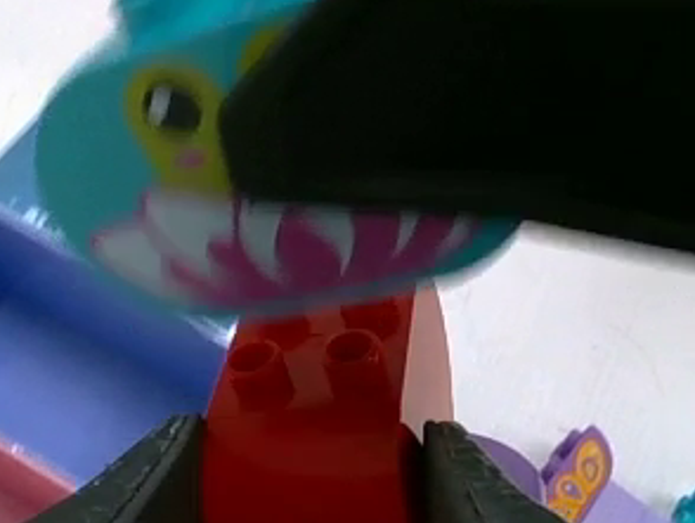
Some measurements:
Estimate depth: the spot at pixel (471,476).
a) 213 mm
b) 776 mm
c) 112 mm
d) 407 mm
c
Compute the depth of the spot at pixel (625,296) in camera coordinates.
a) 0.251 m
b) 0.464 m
b
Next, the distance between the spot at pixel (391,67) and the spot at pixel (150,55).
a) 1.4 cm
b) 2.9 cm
b
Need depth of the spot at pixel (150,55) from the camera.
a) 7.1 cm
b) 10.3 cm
b
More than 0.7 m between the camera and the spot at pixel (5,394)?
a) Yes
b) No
b
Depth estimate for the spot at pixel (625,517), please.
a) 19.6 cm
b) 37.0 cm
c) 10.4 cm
b
